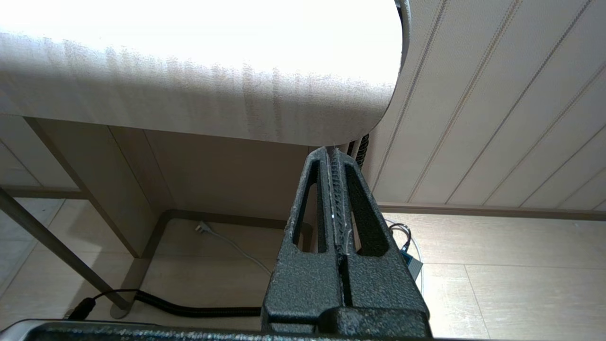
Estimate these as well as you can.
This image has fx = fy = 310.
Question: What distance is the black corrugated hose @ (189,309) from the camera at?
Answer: 706 mm

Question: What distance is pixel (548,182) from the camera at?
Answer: 899 mm

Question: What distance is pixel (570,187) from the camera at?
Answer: 916 mm

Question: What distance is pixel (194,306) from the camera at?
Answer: 725 mm

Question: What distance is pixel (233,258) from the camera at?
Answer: 789 mm

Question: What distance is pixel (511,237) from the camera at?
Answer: 894 mm

